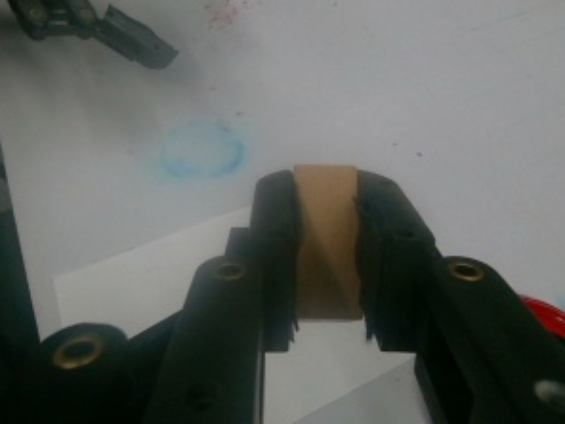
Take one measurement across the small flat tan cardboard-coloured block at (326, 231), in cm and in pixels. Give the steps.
True span ≈ 3.7 cm
Endpoints: (325, 164), (329, 319)
Span in pixels = √((329 - 325)² + (319 - 164)²) = 155 px
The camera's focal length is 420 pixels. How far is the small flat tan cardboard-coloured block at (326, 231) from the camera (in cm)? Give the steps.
Distance from the camera = focal length × true span / span in pixels = 420 × 3.7 / 155 = 10.0 cm
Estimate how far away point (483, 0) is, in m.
0.350
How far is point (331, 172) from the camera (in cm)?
10.2
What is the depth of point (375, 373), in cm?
18.4
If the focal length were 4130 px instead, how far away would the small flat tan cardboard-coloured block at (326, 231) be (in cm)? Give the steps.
Distance from the camera = focal length × true span / span in pixels = 4130 × 3.7 / 155 = 98.6 cm
